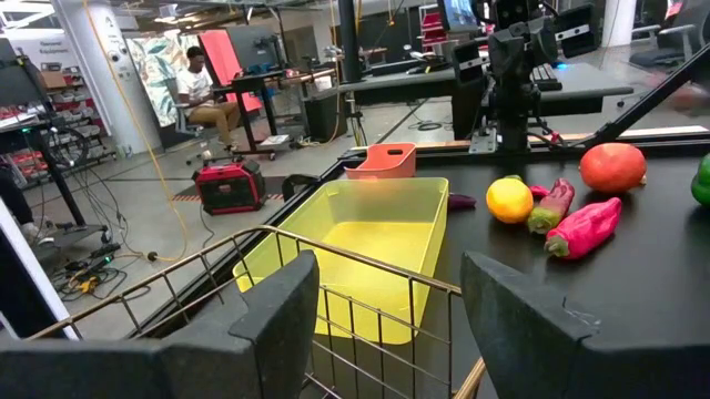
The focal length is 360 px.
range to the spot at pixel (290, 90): 514.5 centimeters
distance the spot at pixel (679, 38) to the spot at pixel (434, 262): 557.9 centimeters
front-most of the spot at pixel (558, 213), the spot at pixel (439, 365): the spot at pixel (439, 365)
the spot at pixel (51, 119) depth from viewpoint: 247.1 centimeters
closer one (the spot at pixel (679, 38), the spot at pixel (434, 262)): the spot at pixel (434, 262)
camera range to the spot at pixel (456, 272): 40.8 centimeters
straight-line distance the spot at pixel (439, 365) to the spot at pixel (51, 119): 317.5 centimeters
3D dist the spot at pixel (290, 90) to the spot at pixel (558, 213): 513.6 centimeters
